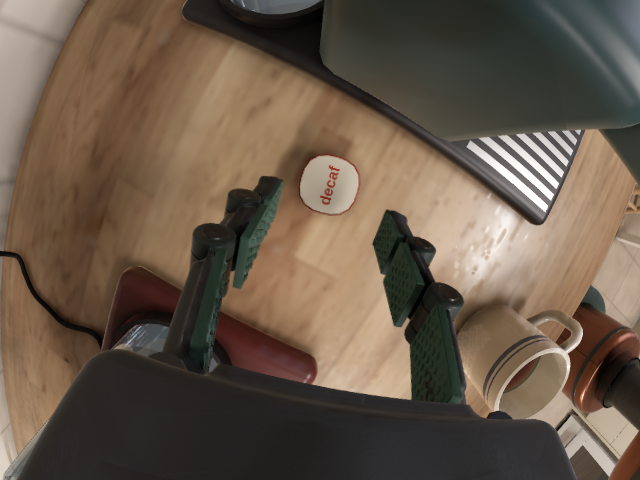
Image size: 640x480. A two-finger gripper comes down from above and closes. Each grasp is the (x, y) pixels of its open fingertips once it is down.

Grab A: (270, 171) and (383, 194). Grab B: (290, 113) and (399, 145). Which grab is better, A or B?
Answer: A

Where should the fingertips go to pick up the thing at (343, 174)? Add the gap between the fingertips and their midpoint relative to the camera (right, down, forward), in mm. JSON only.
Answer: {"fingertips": [[297, 214], [358, 152]], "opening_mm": 66, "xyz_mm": [6, -43, 244]}

